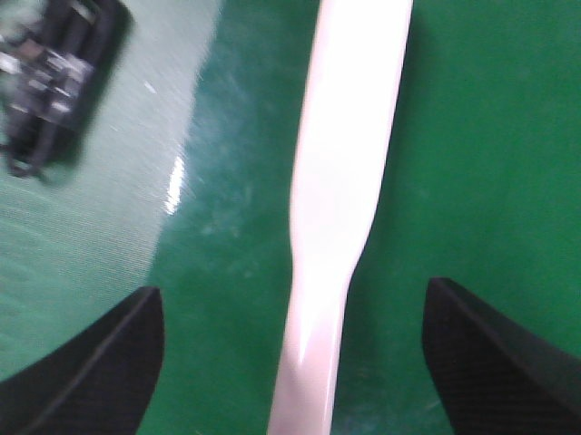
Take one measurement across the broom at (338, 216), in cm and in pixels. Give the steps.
Physical size ~ 3.7 cm
Endpoints: (289, 209), (371, 222)
Size in pixels = sqrt((371 - 289)**2 + (222 - 209)**2) = 83 px
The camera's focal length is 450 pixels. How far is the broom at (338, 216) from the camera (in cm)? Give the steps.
Depth = focal length * physical size / size in pixels = 450 * 3.7 / 83 = 20.1 cm
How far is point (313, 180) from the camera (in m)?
0.196
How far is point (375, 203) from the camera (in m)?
0.203
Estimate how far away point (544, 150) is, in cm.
25.3
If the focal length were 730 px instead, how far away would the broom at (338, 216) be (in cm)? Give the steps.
Depth = focal length * physical size / size in pixels = 730 * 3.7 / 83 = 32.5 cm
